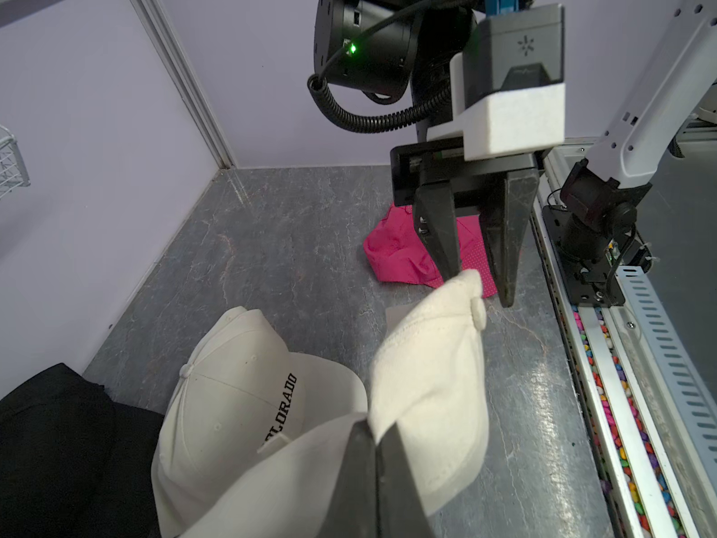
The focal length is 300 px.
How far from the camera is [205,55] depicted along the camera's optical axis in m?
0.642

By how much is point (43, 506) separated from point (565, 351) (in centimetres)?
59.8

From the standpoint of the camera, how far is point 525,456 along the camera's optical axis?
33.8 cm

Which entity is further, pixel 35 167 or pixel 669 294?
pixel 35 167

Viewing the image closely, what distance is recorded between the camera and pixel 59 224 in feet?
1.573

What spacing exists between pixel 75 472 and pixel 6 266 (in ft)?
0.941

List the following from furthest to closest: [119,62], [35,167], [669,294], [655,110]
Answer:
[119,62] > [35,167] > [669,294] > [655,110]

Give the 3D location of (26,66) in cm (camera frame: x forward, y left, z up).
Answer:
(43.6, 46.5, 26.6)

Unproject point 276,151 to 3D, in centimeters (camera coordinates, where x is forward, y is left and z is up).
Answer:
(76.7, 20.4, 27.7)

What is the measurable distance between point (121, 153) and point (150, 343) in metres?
0.332

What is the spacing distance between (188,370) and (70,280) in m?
0.326

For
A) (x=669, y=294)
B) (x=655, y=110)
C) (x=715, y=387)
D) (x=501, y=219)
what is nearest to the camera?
(x=501, y=219)

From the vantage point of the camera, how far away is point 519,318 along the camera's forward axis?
0.434m

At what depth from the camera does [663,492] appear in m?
0.305

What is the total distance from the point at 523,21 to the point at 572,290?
17.13 inches

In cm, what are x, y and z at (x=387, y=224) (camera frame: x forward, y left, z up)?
(52.2, -5.2, 7.2)

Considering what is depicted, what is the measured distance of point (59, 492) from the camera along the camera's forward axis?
1.035 feet

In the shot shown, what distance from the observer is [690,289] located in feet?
1.385

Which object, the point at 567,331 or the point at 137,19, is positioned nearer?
the point at 567,331

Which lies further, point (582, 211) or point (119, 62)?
point (119, 62)

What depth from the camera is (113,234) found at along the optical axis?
0.555 meters

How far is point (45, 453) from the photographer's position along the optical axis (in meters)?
0.316

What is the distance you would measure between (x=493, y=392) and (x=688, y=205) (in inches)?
19.33
